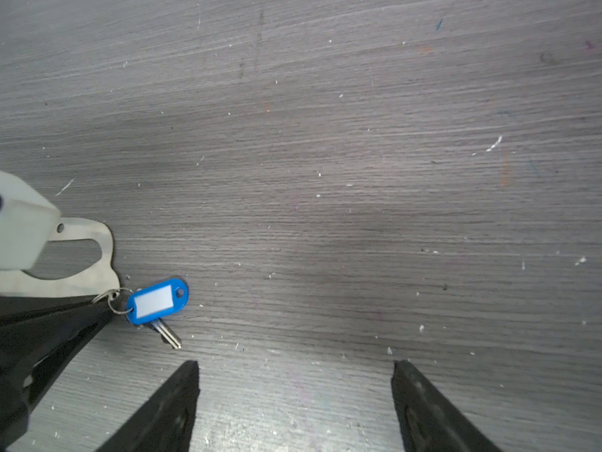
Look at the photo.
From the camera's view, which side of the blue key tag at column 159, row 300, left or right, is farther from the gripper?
left
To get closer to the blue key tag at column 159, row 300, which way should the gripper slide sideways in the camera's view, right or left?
left
